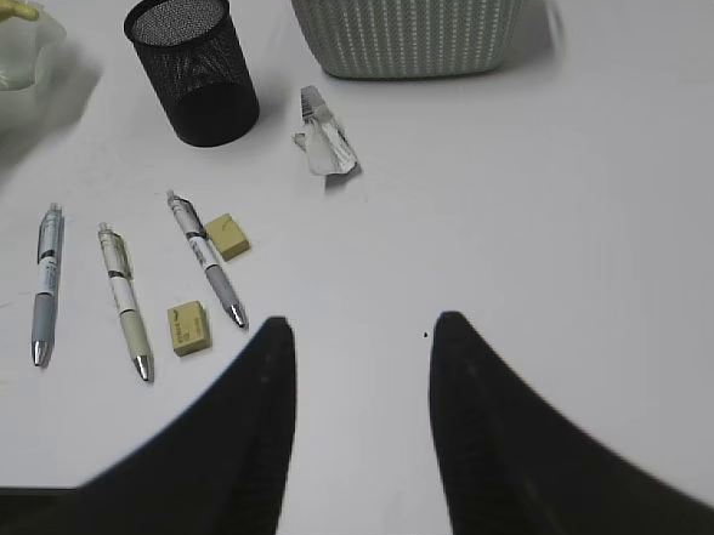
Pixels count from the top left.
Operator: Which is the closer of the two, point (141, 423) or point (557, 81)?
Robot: Point (141, 423) is nearer.
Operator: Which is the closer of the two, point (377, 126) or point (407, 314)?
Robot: Point (407, 314) is nearer.
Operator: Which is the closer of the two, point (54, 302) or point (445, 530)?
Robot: Point (445, 530) is nearer.
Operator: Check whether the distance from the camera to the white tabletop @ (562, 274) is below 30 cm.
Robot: no
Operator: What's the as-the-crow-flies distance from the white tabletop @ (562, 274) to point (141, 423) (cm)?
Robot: Approximately 27.0 cm.
